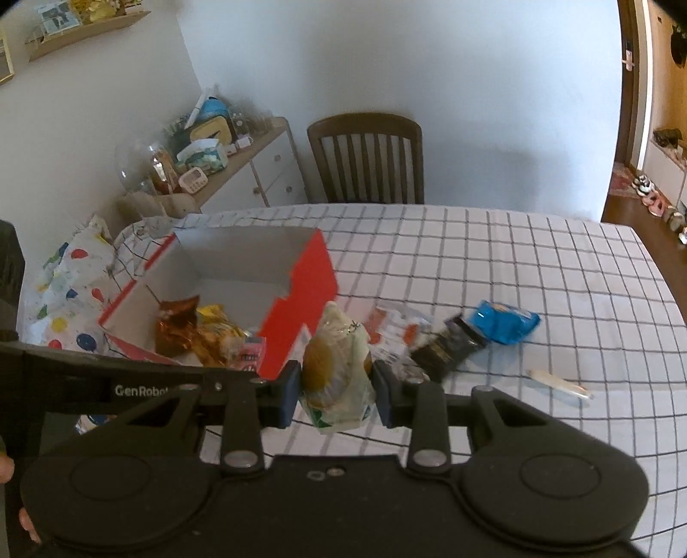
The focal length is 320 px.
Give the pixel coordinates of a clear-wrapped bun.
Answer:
(337, 365)

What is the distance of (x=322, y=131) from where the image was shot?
42.06 inches

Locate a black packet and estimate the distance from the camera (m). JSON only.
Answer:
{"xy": [447, 348], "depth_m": 0.318}

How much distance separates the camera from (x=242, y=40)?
870 millimetres

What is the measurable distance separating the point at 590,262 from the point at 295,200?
1.06 m

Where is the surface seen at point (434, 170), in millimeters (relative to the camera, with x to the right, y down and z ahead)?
(363, -457, 1093)

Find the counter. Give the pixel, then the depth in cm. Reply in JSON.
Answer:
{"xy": [494, 258], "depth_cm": 42.6}

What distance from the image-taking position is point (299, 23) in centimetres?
79.4

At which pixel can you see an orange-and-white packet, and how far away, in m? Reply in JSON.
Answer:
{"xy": [393, 326], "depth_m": 0.353}

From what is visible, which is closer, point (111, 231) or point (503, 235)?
point (503, 235)

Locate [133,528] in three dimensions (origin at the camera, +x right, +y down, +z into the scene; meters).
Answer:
(-0.032, 0.037, 0.032)

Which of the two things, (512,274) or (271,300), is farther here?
(271,300)

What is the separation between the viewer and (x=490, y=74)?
0.76 m

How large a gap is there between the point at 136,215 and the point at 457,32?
1.13m

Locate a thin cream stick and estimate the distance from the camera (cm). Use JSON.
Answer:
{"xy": [558, 383], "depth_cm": 27.1}

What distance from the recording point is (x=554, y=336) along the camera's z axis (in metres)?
0.32

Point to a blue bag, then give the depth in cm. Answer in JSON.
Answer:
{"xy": [505, 326], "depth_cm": 31.0}

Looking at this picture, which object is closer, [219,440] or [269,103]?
[219,440]

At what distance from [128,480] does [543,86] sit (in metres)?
1.21

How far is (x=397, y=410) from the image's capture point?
8.9 cm

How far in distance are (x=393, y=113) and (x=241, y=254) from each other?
0.85 metres

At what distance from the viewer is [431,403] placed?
8.1cm

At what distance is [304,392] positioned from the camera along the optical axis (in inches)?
5.08
